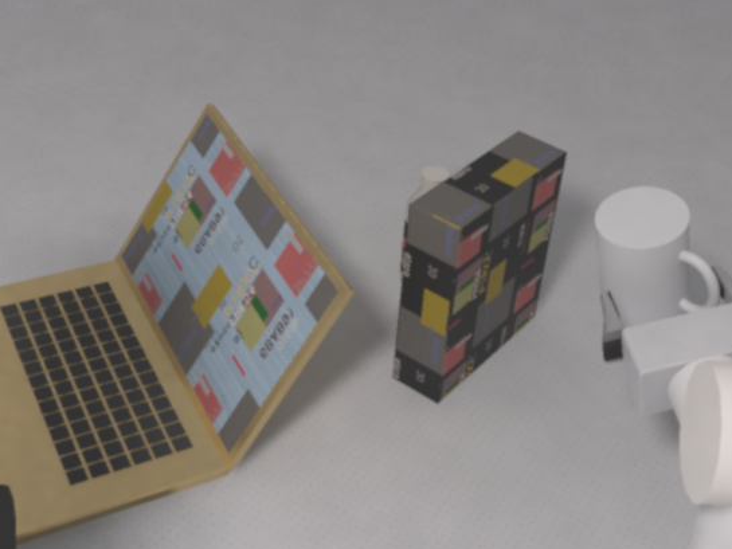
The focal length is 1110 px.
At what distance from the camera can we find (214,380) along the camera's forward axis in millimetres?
1058

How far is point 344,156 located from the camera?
1463 mm

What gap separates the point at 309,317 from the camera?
0.978 meters

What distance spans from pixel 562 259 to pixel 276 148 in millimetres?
411

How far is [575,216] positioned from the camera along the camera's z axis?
1385 mm

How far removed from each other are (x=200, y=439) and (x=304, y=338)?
0.152 m

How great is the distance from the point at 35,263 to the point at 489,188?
529 millimetres

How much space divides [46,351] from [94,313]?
69mm

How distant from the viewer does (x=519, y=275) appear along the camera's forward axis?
44.55 inches

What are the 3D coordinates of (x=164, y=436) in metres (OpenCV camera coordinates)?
(-0.185, 0.150, 1.038)

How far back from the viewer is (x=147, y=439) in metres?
1.035

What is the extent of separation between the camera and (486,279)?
1.069 metres

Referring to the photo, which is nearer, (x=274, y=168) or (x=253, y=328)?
(x=253, y=328)

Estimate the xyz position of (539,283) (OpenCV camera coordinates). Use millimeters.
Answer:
(187, 10, 1189)

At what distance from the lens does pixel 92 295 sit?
119.3 centimetres

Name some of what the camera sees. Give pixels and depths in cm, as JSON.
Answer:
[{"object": "mug", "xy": [649, 255], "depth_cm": 90.4}, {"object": "box", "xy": [474, 263], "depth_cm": 103.0}, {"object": "laptop", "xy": [132, 348], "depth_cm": 113.2}]
